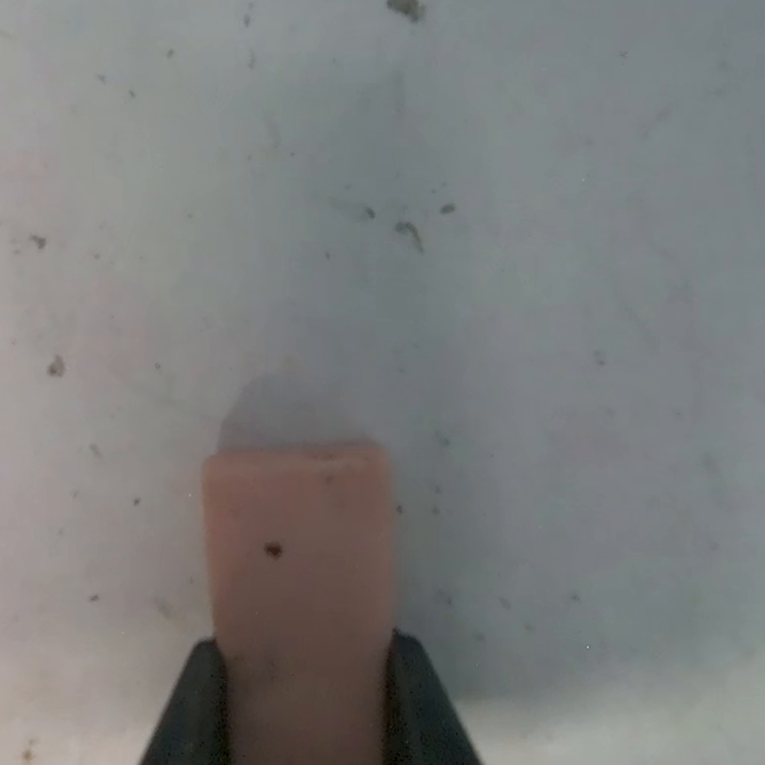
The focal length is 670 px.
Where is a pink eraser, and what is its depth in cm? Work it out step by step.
Position in the image: (297, 508)
Edges: (215, 635), (392, 626)
Apparent size = √((392 − 215)² + (635 − 626)²) = 177 px
True size ≈ 2.3 cm
Distance = focal length × true size ÷ apparent size = 670 × 2.3 ÷ 177 = 8.7 cm
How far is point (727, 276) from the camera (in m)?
0.094
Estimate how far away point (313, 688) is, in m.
0.087
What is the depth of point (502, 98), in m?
0.093
